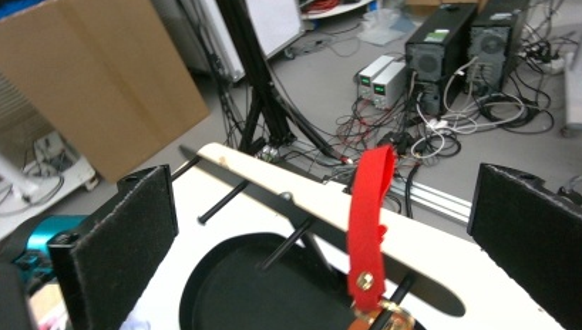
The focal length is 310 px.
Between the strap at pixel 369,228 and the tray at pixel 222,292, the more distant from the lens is the tray.
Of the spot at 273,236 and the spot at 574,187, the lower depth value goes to the spot at 273,236.
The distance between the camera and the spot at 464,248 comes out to 352 millimetres.
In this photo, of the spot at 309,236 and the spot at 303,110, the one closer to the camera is the spot at 309,236.
